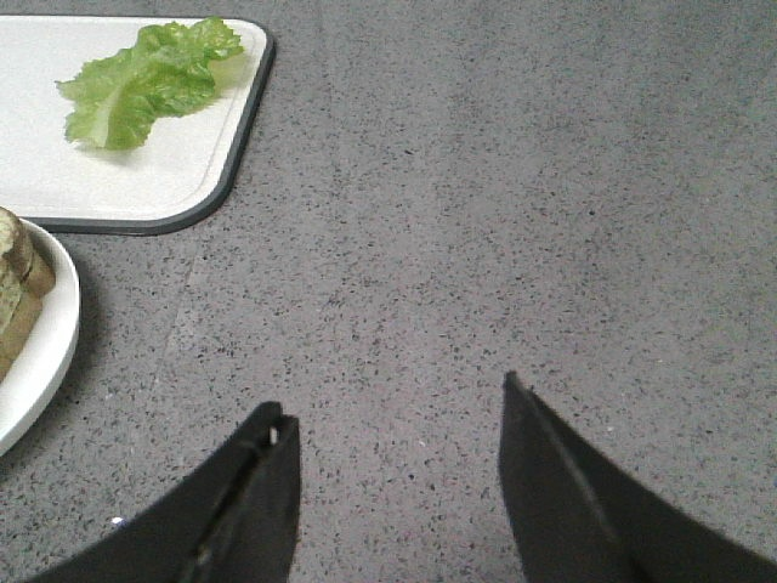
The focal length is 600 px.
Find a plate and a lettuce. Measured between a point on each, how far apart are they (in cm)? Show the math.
Plate: at (30, 383), depth ~ 28.5 cm
Lettuce: at (160, 78), depth ~ 42.3 cm
Offset across the image ~ 19.0 cm
Depth offset = 42.3 - 28.5 = 13.8 cm
Total distance = sqrt(offset across the image**2 + depth offset**2) = sqrt(19.0**2 + 13.8**2) = 23.5 cm
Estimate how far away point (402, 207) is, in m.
0.369
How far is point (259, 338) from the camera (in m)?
0.311
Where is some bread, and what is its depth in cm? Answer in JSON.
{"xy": [26, 273], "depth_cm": 31.2}
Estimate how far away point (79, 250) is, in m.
0.353
